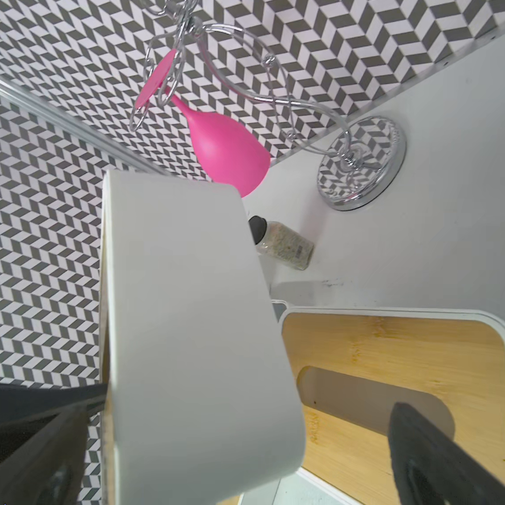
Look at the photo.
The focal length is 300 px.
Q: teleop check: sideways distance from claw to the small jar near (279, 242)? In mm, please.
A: right: 88
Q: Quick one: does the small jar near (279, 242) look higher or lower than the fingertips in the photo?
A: higher
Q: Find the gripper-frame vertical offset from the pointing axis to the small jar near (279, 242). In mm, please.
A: down: 111
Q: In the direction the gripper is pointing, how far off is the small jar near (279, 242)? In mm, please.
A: 352
